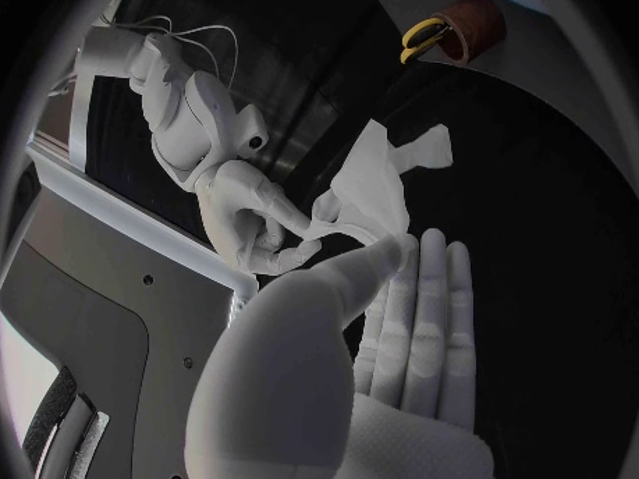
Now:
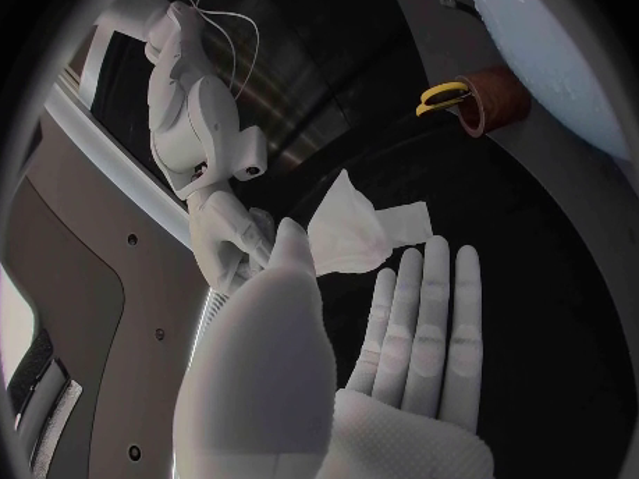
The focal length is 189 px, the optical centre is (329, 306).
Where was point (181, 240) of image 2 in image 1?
[195, 270]
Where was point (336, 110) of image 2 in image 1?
[321, 105]
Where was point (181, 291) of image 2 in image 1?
[203, 319]
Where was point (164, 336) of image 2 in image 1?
[193, 364]
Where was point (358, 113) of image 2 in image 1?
[344, 100]
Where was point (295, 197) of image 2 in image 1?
[299, 199]
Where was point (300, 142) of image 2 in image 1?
[290, 148]
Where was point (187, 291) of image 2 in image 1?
[209, 318]
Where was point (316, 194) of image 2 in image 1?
[319, 190]
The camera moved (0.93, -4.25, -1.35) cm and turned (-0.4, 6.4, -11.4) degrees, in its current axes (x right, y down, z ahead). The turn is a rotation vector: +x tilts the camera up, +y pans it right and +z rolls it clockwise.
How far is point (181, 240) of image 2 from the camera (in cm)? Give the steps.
Match in image 1: (195, 270)
Lens distortion: too large to triangulate
Estimated depth ~ 114.6 cm
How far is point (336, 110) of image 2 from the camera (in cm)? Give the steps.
Match in image 1: (321, 105)
Lens distortion: small
With the camera's turn undone = (321, 105) rotated by (0.4, -6.4, 11.4) degrees = (340, 103)
Shift in y = 103 - 110 = -7 px, too small to triangulate
Estimated depth ~ 84.9 cm
